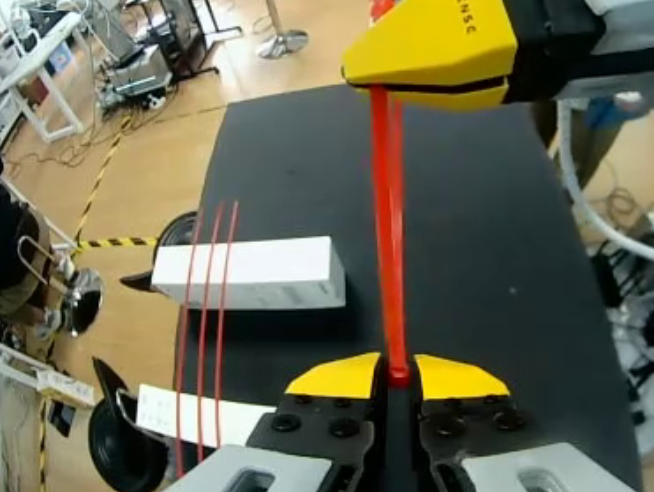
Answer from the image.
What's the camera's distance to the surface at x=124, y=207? Approx. 193.5 cm.
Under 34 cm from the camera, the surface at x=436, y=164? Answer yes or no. No.
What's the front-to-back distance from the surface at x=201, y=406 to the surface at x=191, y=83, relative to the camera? Approx. 198.8 cm.
